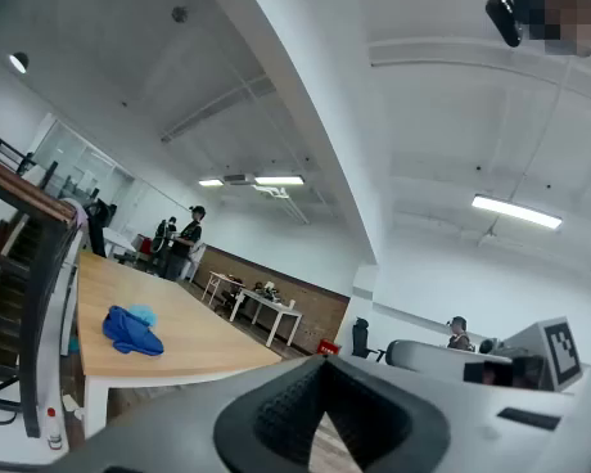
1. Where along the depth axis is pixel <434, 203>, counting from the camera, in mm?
It's roughly 2773 millimeters from the lens.
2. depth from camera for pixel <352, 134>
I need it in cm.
I'd estimate 161.9 centimeters.
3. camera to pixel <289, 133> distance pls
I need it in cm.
It's 321.9 centimeters away.
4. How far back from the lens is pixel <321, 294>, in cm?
394.7 centimeters.
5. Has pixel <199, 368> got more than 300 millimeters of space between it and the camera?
Yep
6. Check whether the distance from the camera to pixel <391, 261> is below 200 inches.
Yep
